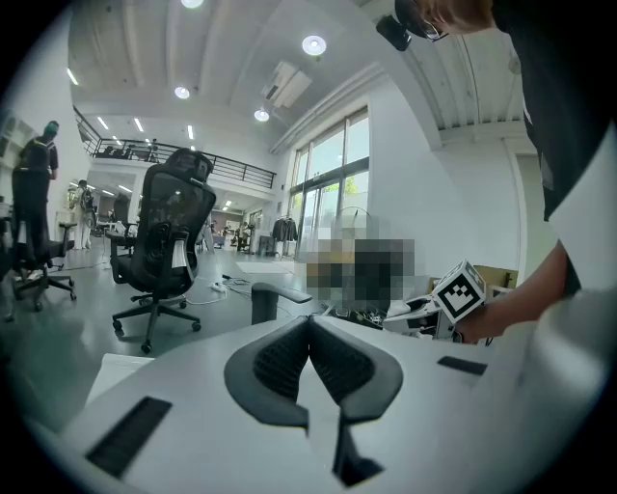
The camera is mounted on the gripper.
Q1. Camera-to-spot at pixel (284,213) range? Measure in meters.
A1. 6.1 metres

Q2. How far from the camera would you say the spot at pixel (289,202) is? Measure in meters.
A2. 6.2 metres

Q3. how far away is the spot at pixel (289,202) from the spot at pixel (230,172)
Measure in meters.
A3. 2.9 metres

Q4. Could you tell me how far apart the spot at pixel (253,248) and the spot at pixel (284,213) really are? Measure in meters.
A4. 2.2 metres

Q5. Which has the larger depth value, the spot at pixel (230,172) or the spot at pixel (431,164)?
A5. the spot at pixel (230,172)

